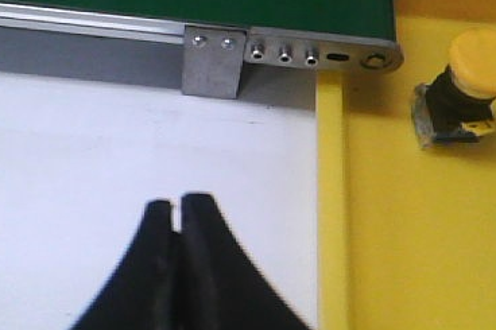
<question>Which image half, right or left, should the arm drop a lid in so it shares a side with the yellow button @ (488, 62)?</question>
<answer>Right</answer>
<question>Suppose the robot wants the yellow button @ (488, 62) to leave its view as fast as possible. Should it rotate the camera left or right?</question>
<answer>Left</answer>
